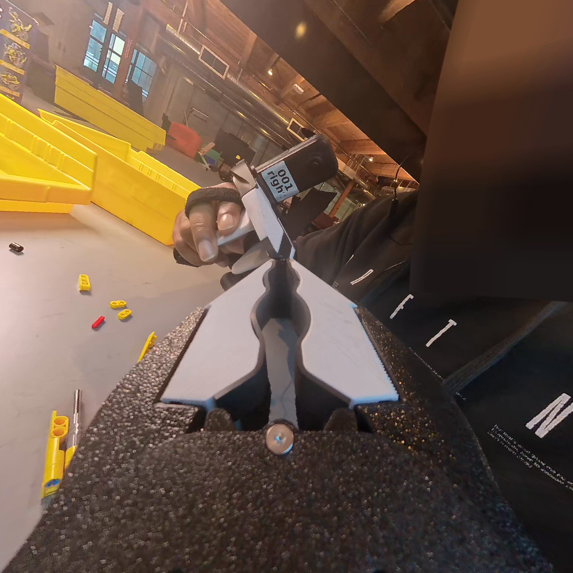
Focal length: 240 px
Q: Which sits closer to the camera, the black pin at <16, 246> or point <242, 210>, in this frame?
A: point <242, 210>
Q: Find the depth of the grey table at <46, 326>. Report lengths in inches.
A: 8.1
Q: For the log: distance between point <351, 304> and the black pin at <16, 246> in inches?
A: 13.9
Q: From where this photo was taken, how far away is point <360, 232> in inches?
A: 14.3
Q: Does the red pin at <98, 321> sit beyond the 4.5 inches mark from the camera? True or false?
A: True.
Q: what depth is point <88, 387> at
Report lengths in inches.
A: 7.2
